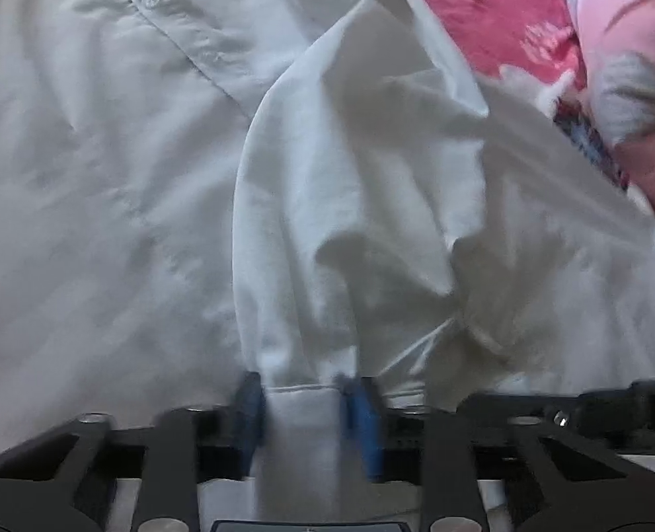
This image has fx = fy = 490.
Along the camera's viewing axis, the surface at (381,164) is 22 centimeters out.
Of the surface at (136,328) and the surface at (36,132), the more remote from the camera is the surface at (36,132).
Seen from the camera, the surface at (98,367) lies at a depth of 14 centimeters.
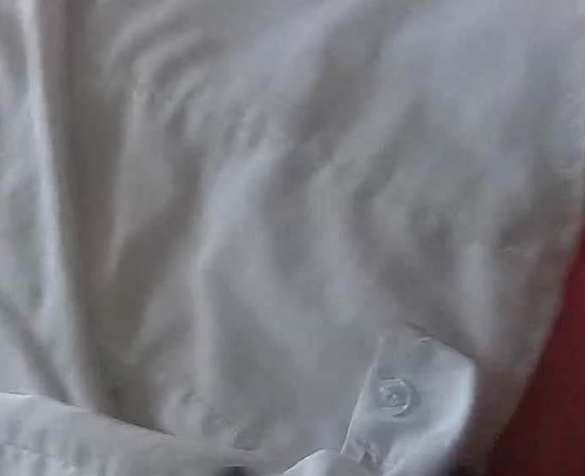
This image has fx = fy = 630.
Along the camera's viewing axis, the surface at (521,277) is 16 centimeters out.
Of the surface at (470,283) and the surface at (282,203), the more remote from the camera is the surface at (282,203).
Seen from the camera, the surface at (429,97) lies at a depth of 18 centimeters.
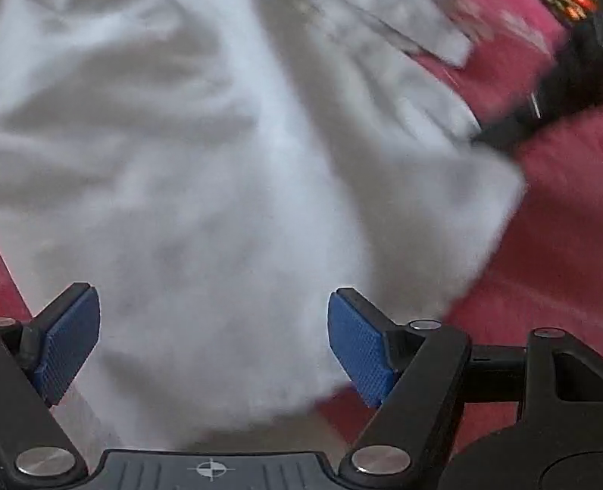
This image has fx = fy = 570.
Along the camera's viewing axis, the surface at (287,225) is 20 centimeters out.
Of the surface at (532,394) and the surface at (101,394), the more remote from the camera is the surface at (101,394).
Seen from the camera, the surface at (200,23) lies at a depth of 25 centimeters.
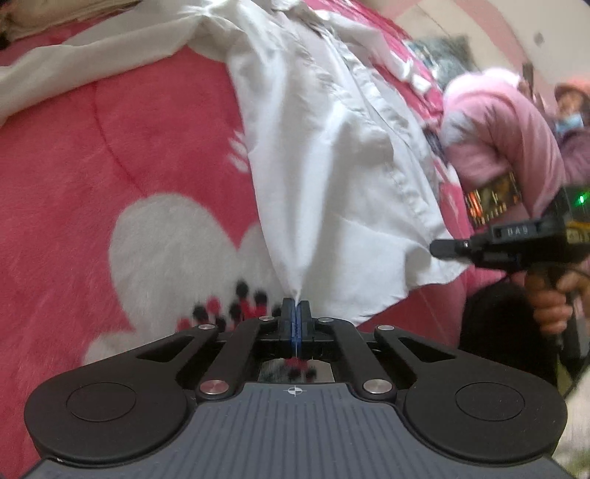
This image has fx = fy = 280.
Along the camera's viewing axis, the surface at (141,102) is 17 centimeters out.
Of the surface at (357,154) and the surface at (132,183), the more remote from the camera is the surface at (357,154).
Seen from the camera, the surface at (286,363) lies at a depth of 17 centimeters.
